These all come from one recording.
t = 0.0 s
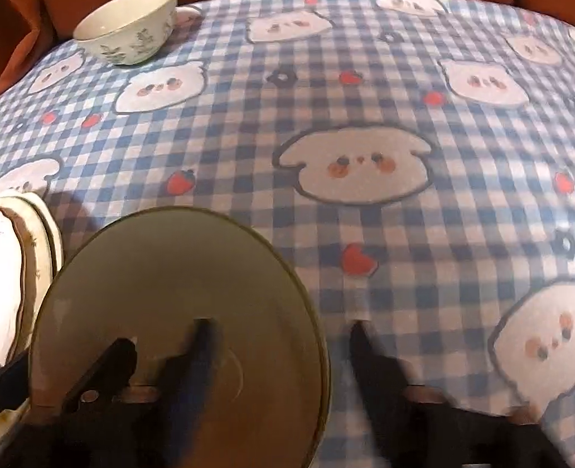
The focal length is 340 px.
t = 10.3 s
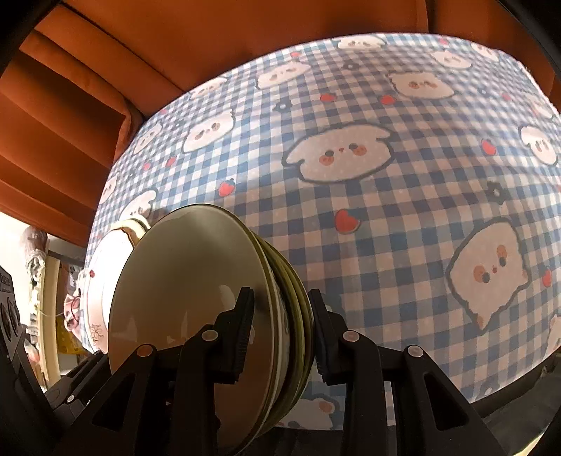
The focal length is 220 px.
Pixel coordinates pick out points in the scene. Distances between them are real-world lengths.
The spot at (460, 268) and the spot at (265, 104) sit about 31.5 cm from each other.
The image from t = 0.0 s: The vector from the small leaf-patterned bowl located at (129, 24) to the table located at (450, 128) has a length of 31.3 cm.
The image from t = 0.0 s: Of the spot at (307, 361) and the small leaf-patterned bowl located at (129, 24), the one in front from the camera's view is the spot at (307, 361).
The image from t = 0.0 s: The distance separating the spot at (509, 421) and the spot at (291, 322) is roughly 7.1 cm.
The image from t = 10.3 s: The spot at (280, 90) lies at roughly 27.6 cm from the camera.
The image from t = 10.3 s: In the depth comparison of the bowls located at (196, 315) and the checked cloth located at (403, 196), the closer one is the bowls.
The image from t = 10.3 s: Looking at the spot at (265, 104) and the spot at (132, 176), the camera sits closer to the spot at (265, 104).
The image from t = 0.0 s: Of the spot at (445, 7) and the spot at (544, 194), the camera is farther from the spot at (445, 7).
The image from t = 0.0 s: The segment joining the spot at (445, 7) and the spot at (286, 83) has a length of 29.5 cm.
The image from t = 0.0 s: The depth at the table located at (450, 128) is 26.0 cm.
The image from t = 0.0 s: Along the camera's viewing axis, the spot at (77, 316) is 12.5 cm out.
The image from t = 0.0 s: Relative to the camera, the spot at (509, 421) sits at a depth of 6.4 cm.
